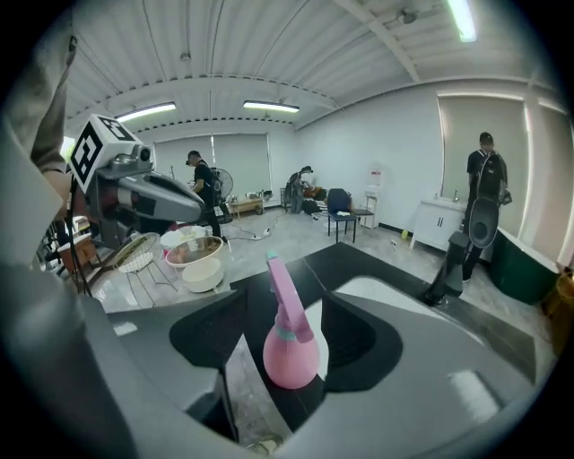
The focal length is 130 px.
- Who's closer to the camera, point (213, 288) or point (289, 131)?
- point (213, 288)
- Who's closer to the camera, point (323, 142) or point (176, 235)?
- point (176, 235)
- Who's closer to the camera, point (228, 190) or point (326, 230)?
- point (326, 230)
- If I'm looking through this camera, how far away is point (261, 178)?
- 410 cm
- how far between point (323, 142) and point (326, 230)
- 248 cm
